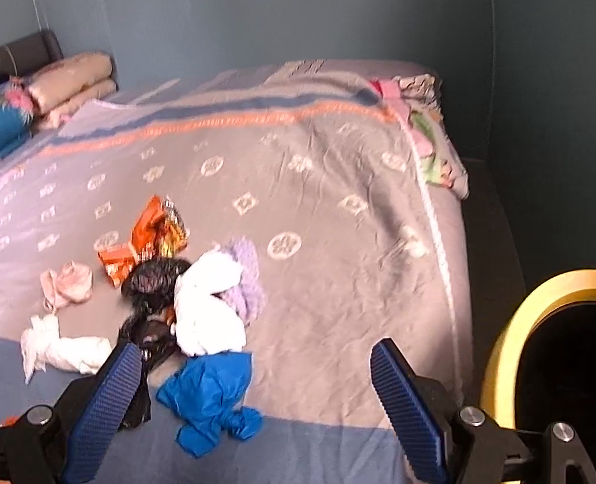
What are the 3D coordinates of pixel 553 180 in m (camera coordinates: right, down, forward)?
(0.707, -0.169, 0.776)

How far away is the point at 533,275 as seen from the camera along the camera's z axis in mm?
886

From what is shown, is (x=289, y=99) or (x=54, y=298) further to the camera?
(x=289, y=99)

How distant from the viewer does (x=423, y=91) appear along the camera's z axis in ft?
2.736

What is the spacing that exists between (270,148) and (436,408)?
1.934 ft

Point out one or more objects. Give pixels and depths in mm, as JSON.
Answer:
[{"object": "blue bag", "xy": [215, 399], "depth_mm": 245}, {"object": "yellow-rimmed bin", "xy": [503, 365], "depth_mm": 193}]

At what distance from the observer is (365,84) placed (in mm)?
765

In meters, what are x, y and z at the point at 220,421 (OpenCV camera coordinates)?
(-0.057, 0.138, 0.242)

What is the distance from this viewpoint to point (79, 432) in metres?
0.064

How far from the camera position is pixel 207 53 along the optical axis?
5.410ft

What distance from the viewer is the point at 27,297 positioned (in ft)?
1.337

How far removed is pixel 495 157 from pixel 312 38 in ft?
3.281

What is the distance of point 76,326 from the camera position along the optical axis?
1.174 ft

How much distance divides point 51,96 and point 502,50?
6.861ft

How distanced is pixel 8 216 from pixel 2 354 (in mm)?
483

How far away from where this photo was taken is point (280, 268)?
0.405m

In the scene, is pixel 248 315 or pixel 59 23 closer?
pixel 248 315

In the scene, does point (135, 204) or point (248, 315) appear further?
point (135, 204)
